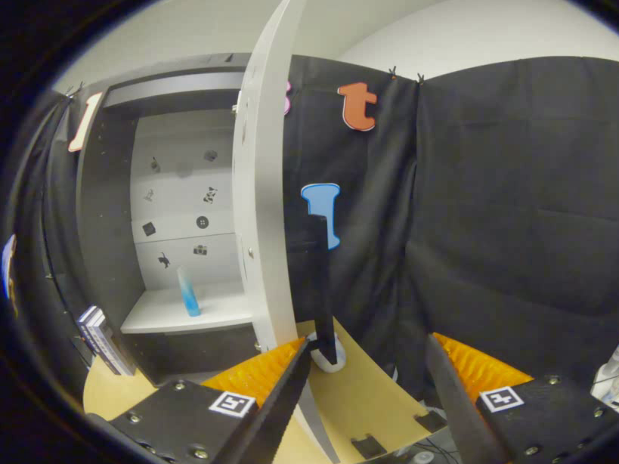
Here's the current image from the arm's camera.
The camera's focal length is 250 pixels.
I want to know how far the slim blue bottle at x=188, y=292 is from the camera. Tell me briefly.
The camera is separated from the slim blue bottle at x=188, y=292 by 501 millimeters.
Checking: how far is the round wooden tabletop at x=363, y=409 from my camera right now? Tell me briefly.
Looking through the camera, the round wooden tabletop at x=363, y=409 is about 493 millimeters away.
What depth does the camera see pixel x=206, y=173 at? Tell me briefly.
Pixel x=206, y=173 is at a depth of 714 millimeters.
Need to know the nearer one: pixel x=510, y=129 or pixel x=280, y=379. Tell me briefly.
Measured from the camera, the closer of pixel x=510, y=129 and pixel x=280, y=379 is pixel x=280, y=379.
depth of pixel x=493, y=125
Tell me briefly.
The range from the camera to pixel x=493, y=125 is 606 millimeters.
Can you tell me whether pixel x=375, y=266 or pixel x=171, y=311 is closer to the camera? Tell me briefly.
Looking at pixel x=375, y=266 and pixel x=171, y=311, the camera sits closer to pixel x=171, y=311.
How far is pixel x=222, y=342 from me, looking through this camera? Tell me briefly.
From where the picture was taken, pixel x=222, y=342 is about 668 millimeters away.
